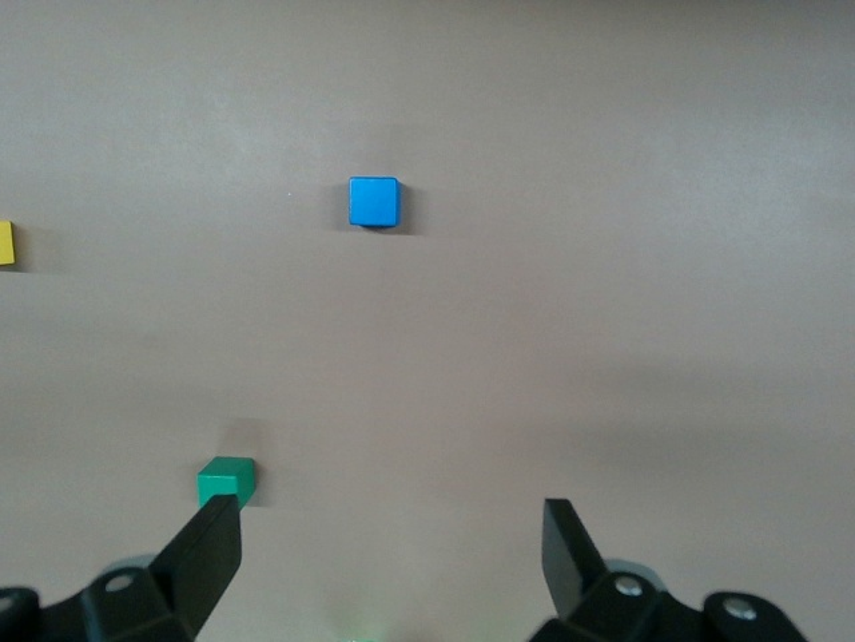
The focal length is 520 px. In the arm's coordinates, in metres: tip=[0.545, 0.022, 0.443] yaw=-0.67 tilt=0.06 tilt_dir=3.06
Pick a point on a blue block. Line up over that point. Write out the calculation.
Blue block: pixel (376, 194)
Going straight down, the gripper lands at: (438, 316)
Gap right in the image ~ -0.061 m
Gap up in the image ~ 0.134 m
Image right, in the arm's axes = (cos(yaw), sin(yaw)) = (cos(-0.67), sin(-0.67)) = (0.784, -0.621)
Image up, in the arm's axes = (-sin(yaw), cos(yaw)) = (0.621, 0.784)
Move = gap right * image right + gap up * image up = -0.061 * (0.784, -0.621) + 0.134 * (0.621, 0.784) = (0.035, 0.143) m
Goal = tip + move = (0.545, 0.022) + (0.035, 0.143) = (0.580, 0.165) m
Distance to move = sqrt(0.035**2 + 0.143**2) = 0.147 m
Lined up to begin with (within 0.02 m)? 0.147 >= 0.02, so no
